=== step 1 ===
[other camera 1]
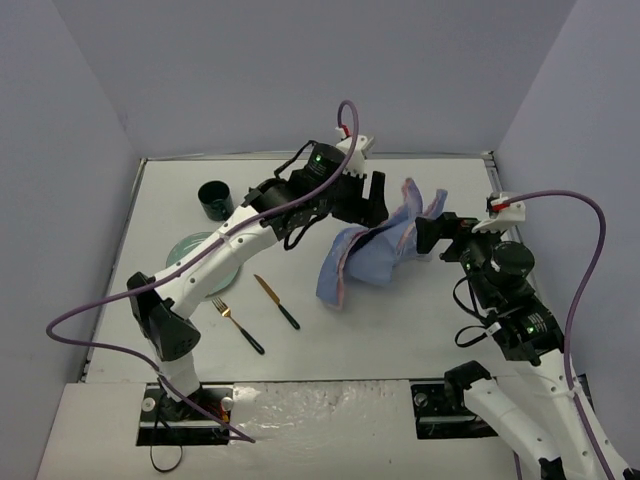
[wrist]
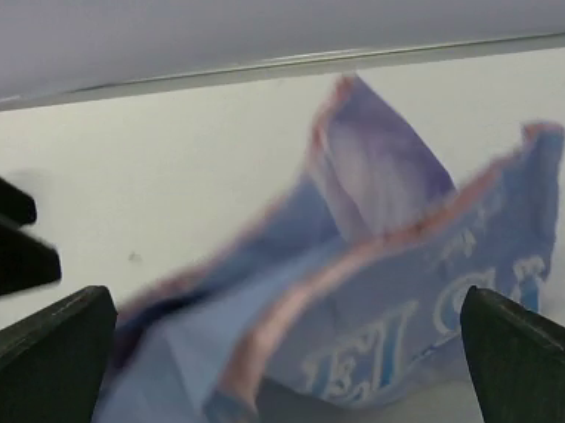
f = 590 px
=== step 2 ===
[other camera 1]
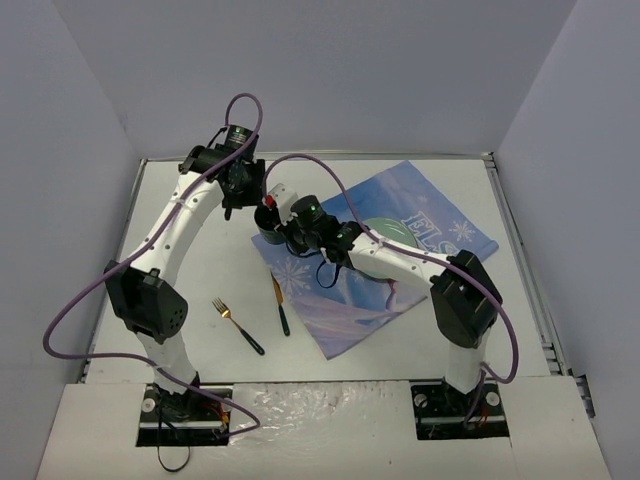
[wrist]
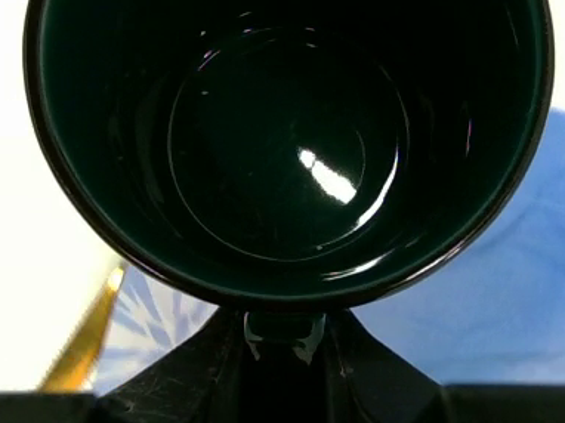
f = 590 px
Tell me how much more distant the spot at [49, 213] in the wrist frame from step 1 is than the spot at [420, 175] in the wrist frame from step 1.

approx. 35.7 centimeters

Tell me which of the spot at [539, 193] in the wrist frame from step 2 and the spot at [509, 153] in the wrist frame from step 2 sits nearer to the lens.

the spot at [509, 153] in the wrist frame from step 2

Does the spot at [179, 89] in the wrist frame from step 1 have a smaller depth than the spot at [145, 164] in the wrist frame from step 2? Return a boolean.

false

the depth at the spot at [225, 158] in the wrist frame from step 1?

approx. 65.8 centimeters

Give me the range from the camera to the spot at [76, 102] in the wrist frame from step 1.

approx. 82.7 centimeters

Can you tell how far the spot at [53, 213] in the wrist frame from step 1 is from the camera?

approx. 68.4 centimeters

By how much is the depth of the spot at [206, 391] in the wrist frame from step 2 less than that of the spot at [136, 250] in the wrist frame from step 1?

53.3 centimeters

